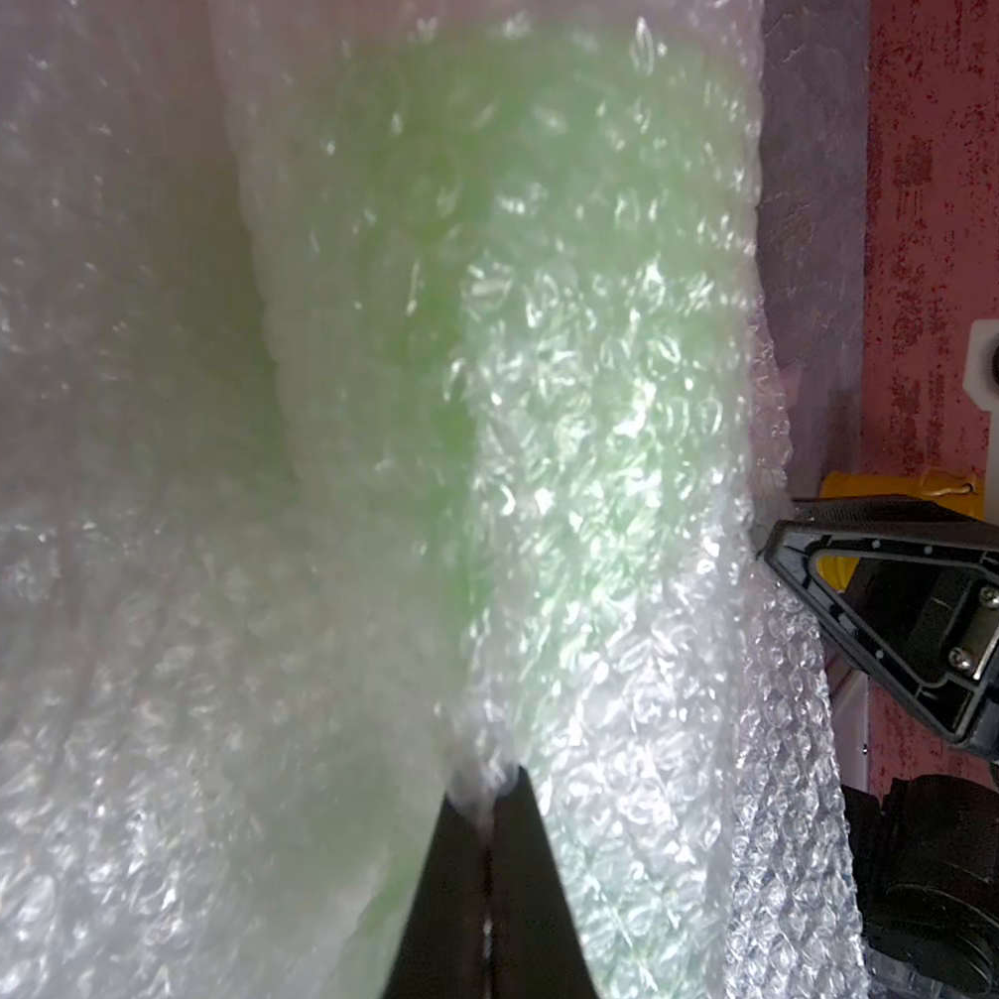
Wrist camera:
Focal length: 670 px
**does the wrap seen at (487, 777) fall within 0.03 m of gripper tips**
Yes

